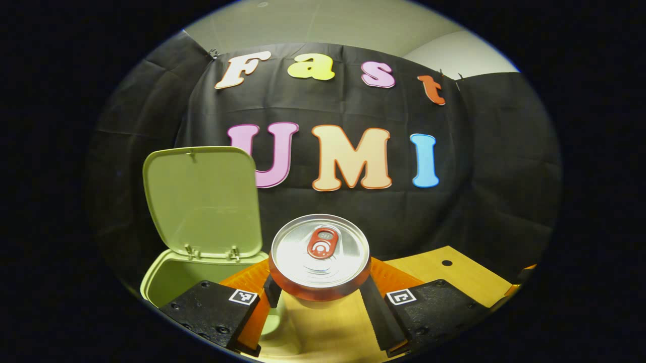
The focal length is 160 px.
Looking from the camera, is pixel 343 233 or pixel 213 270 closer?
pixel 343 233

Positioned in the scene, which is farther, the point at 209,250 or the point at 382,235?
the point at 382,235

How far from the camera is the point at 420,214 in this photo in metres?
0.624

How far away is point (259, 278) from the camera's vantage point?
9.0 centimetres

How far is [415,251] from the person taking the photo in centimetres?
64.0

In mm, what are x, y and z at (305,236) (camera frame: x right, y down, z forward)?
(-12, 40, 101)

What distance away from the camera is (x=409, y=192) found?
623 millimetres

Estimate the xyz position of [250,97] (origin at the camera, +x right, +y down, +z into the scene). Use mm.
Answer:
(-317, -427, 546)

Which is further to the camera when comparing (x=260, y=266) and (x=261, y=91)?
(x=261, y=91)

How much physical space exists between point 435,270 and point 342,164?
60.8 cm

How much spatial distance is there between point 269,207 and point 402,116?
0.746m

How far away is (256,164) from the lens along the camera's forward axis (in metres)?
0.579

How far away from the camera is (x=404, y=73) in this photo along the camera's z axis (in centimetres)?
59.2

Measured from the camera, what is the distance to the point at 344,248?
0.313ft

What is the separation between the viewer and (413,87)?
605 millimetres

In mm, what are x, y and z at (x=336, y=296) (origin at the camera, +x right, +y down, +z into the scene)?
(9, 84, 79)

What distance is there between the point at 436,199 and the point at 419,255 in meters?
0.303

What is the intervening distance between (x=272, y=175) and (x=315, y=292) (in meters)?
0.557

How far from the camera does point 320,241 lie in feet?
0.316

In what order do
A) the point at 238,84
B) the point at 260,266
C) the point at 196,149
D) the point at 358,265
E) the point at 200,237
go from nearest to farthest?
the point at 358,265
the point at 260,266
the point at 196,149
the point at 200,237
the point at 238,84

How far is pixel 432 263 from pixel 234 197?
0.697m

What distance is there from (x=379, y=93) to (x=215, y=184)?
0.756 metres

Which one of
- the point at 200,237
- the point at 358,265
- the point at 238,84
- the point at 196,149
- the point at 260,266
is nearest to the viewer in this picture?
the point at 358,265
